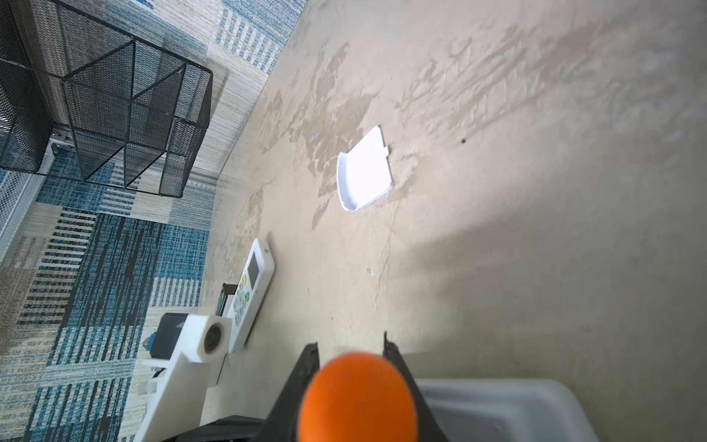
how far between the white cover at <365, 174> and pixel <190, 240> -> 74.3 centimetres
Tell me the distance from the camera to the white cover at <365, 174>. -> 17.6 centimetres
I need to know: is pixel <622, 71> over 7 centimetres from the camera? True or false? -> true
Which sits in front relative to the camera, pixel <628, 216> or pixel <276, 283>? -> pixel <628, 216>
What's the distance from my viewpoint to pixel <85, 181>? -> 54.5 centimetres
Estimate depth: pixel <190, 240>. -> 73.5 centimetres
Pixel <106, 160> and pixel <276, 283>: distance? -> 60.1 centimetres
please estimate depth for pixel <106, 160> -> 57.3 centimetres
